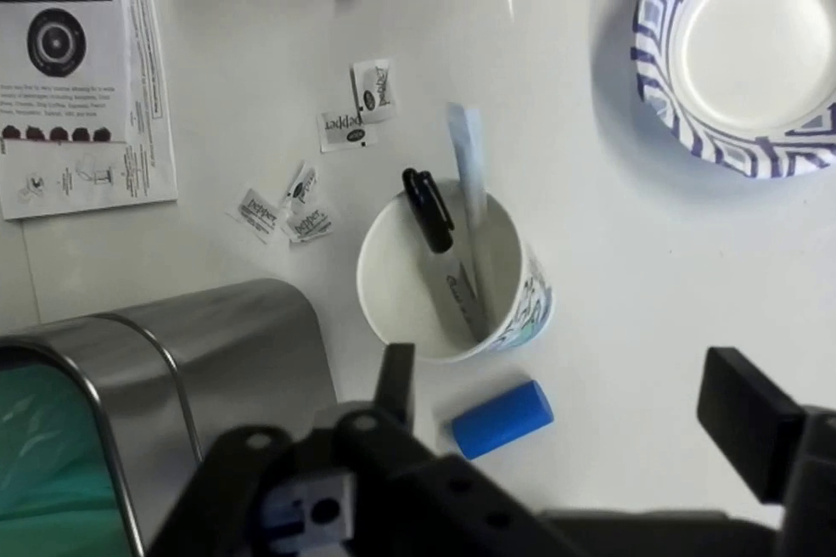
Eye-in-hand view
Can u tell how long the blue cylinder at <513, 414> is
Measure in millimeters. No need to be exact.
Looks like 63 millimetres.

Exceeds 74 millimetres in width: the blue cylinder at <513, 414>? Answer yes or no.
No

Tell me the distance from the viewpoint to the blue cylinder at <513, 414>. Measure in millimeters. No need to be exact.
Roughly 395 millimetres from the viewpoint.

